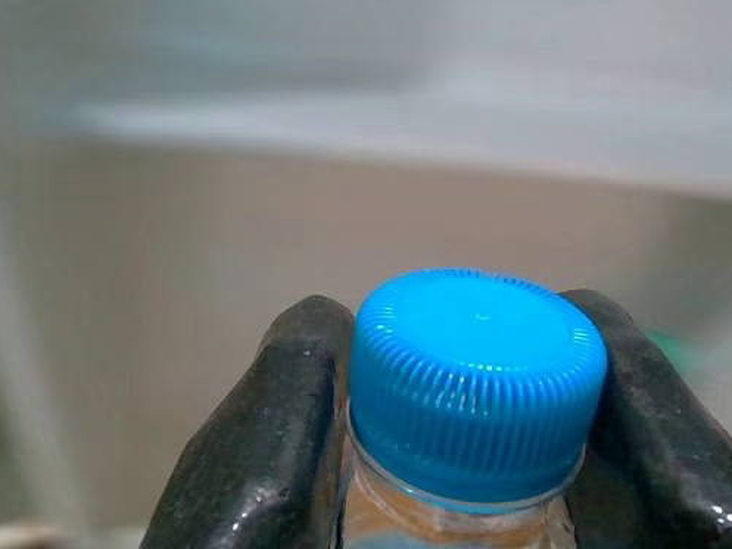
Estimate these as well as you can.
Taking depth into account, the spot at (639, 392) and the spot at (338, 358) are 1.4 inches apart.
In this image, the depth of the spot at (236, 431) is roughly 2.4 inches.
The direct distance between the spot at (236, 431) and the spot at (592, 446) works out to 1.7 inches.
